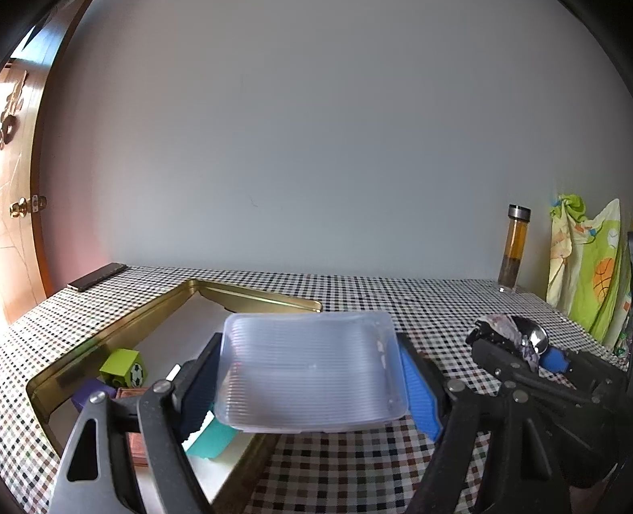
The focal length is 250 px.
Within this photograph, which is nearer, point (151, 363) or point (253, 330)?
point (253, 330)

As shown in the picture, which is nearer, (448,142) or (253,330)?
(253,330)

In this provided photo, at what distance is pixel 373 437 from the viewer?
15.5 centimetres

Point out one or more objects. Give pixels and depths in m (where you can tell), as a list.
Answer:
- clear plastic box [311, 370]
- gold tin [114, 330]: 0.184 m

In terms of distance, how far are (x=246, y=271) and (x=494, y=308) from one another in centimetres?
52.9

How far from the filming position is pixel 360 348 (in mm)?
95

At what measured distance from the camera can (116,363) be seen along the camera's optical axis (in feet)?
0.489

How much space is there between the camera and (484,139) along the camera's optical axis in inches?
17.53

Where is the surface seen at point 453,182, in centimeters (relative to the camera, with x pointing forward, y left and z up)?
(47.7, -31.0, 17.2)

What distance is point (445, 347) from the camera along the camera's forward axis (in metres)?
0.276

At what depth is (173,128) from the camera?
1.421ft

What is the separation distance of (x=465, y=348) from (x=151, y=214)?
0.669 meters

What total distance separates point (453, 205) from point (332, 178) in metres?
0.283

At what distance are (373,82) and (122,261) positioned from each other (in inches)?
29.43

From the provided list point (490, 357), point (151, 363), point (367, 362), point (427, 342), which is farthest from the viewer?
point (427, 342)

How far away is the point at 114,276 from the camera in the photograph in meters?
0.412

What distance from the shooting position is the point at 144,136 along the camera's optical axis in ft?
1.415

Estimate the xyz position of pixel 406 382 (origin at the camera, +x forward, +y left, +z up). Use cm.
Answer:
(8.5, -3.7, -5.0)
